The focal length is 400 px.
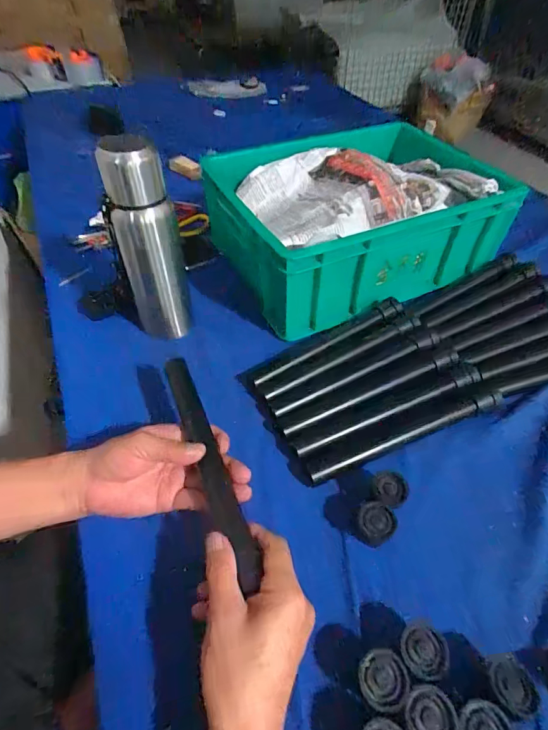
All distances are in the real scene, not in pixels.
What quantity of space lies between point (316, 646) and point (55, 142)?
141.0cm

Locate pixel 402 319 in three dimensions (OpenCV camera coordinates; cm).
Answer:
(17.7, -6.3, 53.8)

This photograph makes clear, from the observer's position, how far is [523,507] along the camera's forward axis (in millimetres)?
400

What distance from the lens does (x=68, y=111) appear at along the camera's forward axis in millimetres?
1164

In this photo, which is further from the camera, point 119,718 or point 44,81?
point 44,81

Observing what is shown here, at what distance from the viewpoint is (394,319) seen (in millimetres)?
541

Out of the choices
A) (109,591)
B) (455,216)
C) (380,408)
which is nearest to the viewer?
(109,591)

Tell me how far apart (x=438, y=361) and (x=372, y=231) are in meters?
0.182

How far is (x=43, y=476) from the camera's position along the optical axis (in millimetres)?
359

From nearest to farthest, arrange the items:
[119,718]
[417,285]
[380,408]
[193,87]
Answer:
1. [119,718]
2. [380,408]
3. [417,285]
4. [193,87]

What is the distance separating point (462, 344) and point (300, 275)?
23.9 centimetres

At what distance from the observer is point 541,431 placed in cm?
44.8

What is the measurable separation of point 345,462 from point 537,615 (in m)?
0.202

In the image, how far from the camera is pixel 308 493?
39.9 cm

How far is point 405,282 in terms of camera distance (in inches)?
22.85

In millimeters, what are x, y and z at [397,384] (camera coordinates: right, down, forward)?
(151, 23, 478)

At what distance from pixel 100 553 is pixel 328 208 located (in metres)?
0.476

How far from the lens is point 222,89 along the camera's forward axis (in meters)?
1.133

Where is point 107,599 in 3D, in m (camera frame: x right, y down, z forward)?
(-0.150, 0.212, 0.370)

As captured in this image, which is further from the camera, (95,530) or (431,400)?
(431,400)

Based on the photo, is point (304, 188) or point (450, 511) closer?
point (450, 511)

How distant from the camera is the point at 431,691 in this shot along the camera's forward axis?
11.16 inches

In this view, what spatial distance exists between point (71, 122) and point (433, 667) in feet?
4.819
